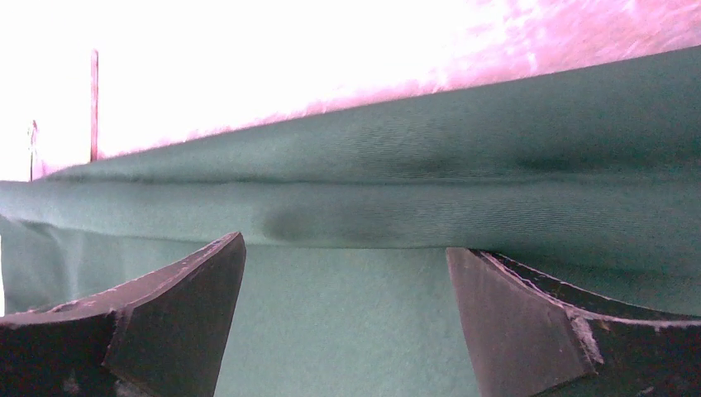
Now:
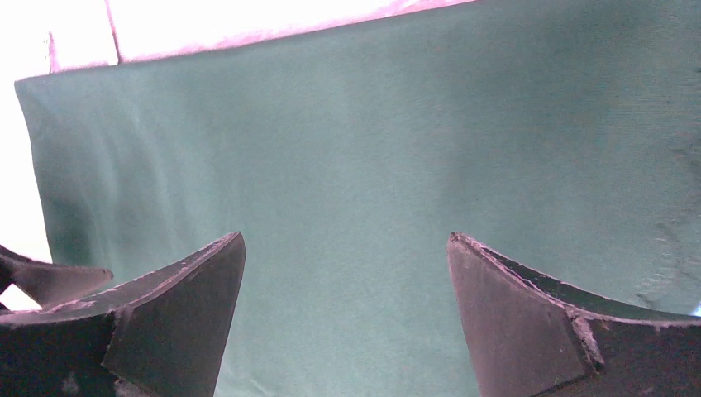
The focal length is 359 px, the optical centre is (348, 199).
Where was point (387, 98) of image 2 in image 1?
[409, 369]
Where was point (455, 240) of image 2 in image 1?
moved
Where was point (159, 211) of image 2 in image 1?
hidden
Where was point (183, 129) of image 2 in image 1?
hidden
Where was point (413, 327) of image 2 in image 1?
out of view
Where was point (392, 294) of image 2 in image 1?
out of view
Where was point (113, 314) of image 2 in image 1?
on the gripper
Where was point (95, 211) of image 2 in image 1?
hidden
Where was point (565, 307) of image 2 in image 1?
on the gripper
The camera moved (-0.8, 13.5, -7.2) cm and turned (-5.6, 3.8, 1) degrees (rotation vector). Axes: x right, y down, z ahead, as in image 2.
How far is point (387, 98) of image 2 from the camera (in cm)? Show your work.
Same point in image 1: (409, 369)
Lens distortion: small
Without the rotation = (409, 369) rotated by (5.6, -3.8, -1) degrees = (385, 326)
Parallax in y = 326 - 98 = 228 px
Pixels from centre = 326 - 199 = 127 px
Depth = (focal length * move down - pixels from centre * move ahead) / parallax = (359 * 13.5 - 127 * (-7.2)) / 228 = (4846.5 - (-914.4)) / 228 = 5760.9 / 228 = 25.3 cm
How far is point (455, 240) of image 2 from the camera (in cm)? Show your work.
Same point in image 1: it moved, so can't triangulate
Depth by eye: about 14.1 cm
